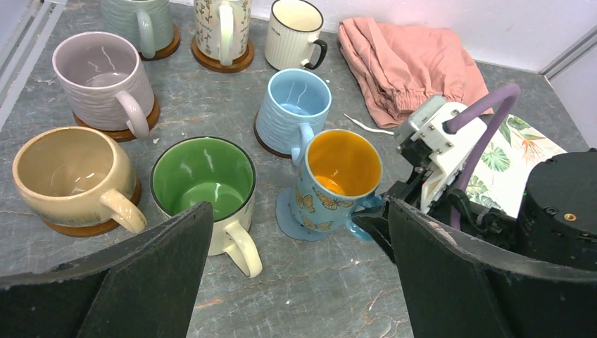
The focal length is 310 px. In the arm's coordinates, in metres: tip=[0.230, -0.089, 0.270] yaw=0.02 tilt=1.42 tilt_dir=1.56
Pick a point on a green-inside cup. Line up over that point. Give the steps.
Green-inside cup: pixel (205, 179)
Going straight down, the gripper lands at: (249, 293)
Offset right in the picture ≈ -0.070 m
Offset up in the picture ≈ 0.130 m
Picture right, in the arm's axes = (cos(yaw), sin(yaw)) = (cos(0.02), sin(0.02)) = (1.000, 0.020)
Picture up, in the arm's axes = (-sin(yaw), cos(yaw)) = (-0.020, 1.000)
Move = offset right × picture right + offset up × picture up = -0.070 × (1.000, 0.020) + 0.130 × (-0.020, 1.000) = (-0.073, 0.129) m
Goal = tip + move = (0.230, -0.089) + (-0.073, 0.129) = (0.157, 0.040) m
Length of the move = √((-0.073)² + 0.129²) = 0.148 m
Lined up before moving (within 0.02 m)? 0.148 ≥ 0.02, so no
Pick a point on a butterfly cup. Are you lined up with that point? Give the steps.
Butterfly cup: pixel (338, 179)
Going straight down, the gripper lands at: (249, 293)
Offset right in the picture ≈ 0.103 m
Offset up in the picture ≈ 0.138 m
Picture right, in the arm's axes = (cos(yaw), sin(yaw)) = (cos(0.02), sin(0.02)) = (1.000, 0.020)
Picture up, in the arm's axes = (-sin(yaw), cos(yaw)) = (-0.020, 1.000)
Move = offset right × picture right + offset up × picture up = 0.103 × (1.000, 0.020) + 0.138 × (-0.020, 1.000) = (0.100, 0.140) m
Goal = tip + move = (0.230, -0.089) + (0.100, 0.140) = (0.330, 0.051) m
Length of the move = √(0.100² + 0.140²) = 0.172 m
Lined up (within 0.02 m)? 0.172 ≥ 0.02, so no
